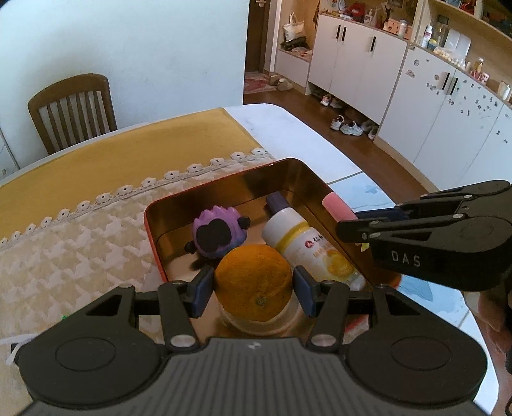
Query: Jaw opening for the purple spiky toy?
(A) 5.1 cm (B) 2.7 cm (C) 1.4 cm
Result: A
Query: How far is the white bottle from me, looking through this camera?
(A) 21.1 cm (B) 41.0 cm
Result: A
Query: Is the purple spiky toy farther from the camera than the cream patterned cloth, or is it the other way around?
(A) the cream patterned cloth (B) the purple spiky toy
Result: A
